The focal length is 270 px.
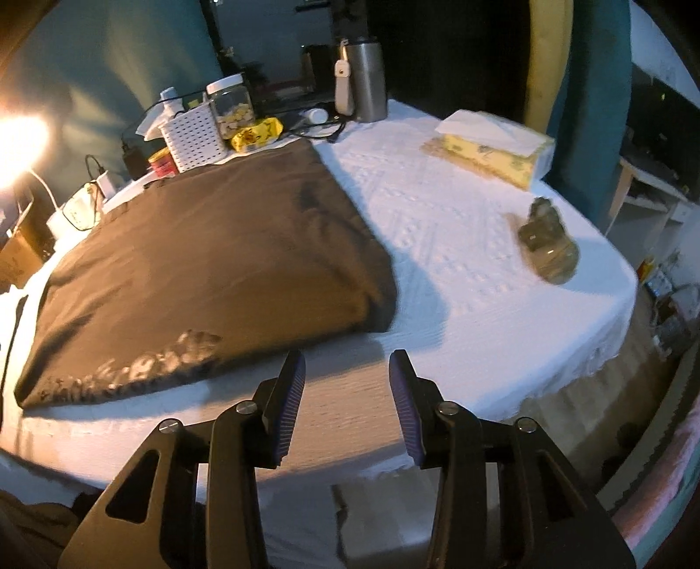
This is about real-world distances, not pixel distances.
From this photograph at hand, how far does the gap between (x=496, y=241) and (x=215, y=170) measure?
14.19 inches

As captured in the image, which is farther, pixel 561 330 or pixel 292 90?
pixel 292 90

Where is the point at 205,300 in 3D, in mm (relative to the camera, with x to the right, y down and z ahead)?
(-113, 13, 195)

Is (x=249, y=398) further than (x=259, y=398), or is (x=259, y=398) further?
(x=249, y=398)

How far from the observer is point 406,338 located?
158 millimetres

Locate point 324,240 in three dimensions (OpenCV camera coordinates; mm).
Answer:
(-18, -34, 209)

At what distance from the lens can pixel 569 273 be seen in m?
0.149

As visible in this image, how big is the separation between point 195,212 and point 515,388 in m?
0.361

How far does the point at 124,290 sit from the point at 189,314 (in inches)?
4.87

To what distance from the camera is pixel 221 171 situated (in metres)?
0.320

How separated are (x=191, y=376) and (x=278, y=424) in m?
0.118

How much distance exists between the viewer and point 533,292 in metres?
0.162

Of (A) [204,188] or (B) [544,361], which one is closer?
(B) [544,361]

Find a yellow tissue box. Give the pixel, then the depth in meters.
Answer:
(490, 151), 0.240 meters

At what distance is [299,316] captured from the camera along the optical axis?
0.164 metres

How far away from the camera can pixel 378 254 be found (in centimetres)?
19.5

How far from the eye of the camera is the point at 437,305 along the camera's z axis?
0.169 m

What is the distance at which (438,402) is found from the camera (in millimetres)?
81
